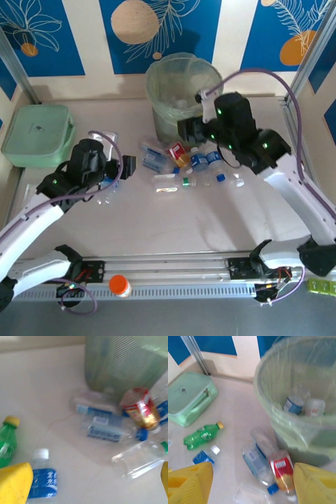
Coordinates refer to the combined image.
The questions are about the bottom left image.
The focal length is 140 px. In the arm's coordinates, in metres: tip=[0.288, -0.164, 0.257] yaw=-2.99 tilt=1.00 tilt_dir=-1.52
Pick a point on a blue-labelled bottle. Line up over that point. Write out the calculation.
Blue-labelled bottle: at (44, 480)
Where the gripper would land: (78, 492)
Gap right in the image: about -0.062 m
Gap up in the image: about 0.014 m
Image right, in the arm's axes = (cos(yaw), sin(yaw)) = (cos(-2.99), sin(-2.99)) = (-0.989, -0.151)
Image up, in the arm's axes = (-sin(yaw), cos(yaw)) = (0.151, -0.989)
Move = gap right * image right + gap up * image up = -0.062 * (-0.989, -0.151) + 0.014 * (0.151, -0.989) = (0.063, -0.004) m
Target = tip + move = (0.288, -0.164) + (0.063, -0.004) = (0.351, -0.168) m
Distance to move = sqrt(0.063^2 + (-0.004)^2) = 0.063 m
Already lined up (within 0.02 m)? 0.063 >= 0.02, so no
